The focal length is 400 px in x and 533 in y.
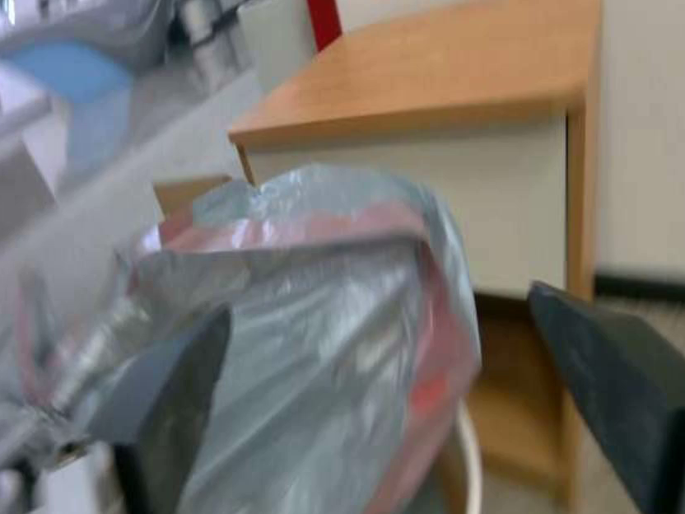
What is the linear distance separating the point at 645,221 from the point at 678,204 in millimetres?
48

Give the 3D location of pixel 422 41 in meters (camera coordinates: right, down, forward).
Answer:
(0.109, -0.215, 0.533)

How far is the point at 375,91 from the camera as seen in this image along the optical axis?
0.45 m

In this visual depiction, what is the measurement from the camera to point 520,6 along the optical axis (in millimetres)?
515

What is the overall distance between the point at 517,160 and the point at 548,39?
0.12 meters

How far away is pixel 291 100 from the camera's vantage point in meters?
0.52

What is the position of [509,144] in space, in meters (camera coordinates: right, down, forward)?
(0.151, -0.076, 0.357)

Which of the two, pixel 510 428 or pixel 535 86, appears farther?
pixel 510 428

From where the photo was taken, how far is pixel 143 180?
2143mm

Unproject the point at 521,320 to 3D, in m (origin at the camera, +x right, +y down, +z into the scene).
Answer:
(0.320, 0.084, 0.699)

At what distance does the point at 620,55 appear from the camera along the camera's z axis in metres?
0.58

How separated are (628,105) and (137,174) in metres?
2.29

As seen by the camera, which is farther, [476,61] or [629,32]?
[629,32]

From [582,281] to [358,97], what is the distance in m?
0.28

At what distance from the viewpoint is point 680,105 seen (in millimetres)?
574

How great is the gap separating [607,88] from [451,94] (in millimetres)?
398

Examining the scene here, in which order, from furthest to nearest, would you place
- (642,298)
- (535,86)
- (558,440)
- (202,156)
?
(202,156) > (642,298) > (558,440) > (535,86)

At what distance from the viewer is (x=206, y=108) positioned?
272.1cm

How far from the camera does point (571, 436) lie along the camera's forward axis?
1.612 feet

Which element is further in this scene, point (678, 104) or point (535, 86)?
point (678, 104)

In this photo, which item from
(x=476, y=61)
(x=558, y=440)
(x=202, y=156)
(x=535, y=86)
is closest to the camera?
(x=535, y=86)

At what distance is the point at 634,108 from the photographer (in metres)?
0.60

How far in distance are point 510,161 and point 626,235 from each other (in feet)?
1.58
